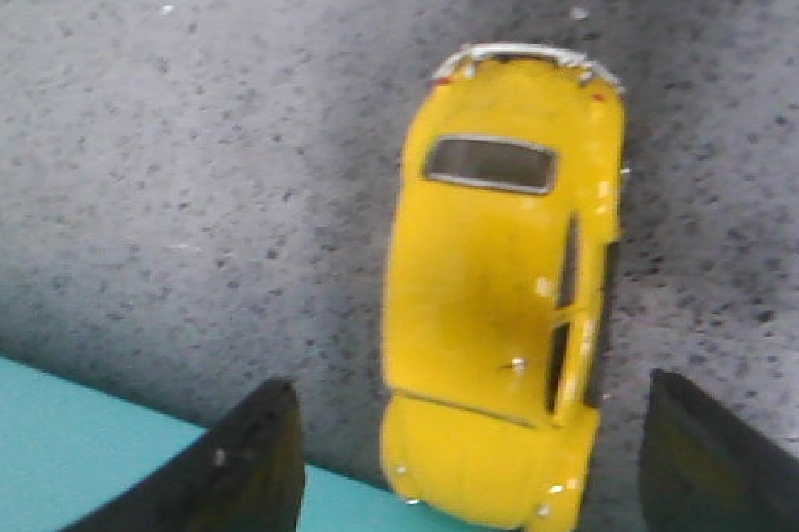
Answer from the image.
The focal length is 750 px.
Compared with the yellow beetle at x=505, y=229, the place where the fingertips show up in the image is lower.
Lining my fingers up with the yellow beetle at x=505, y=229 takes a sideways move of 0.8 centimetres right.
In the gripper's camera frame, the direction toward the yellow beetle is up.
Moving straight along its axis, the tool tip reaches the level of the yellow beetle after 2.8 centimetres.
